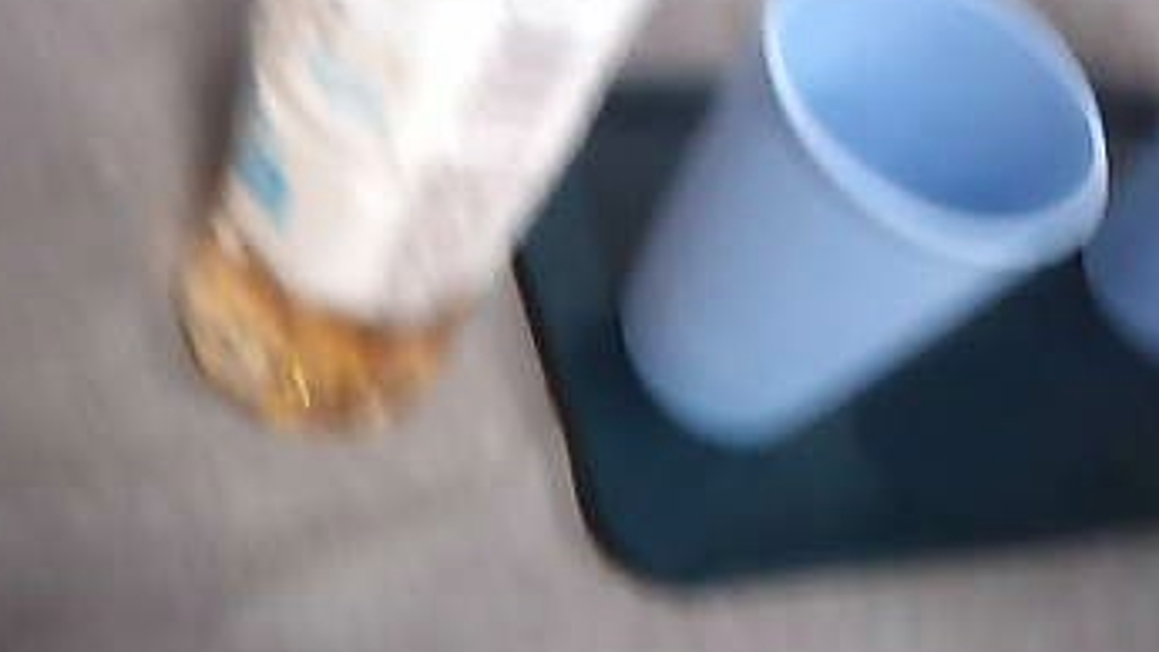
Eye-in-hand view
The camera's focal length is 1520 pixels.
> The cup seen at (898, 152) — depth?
About 382 mm.
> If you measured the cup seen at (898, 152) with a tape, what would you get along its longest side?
About 122 mm.
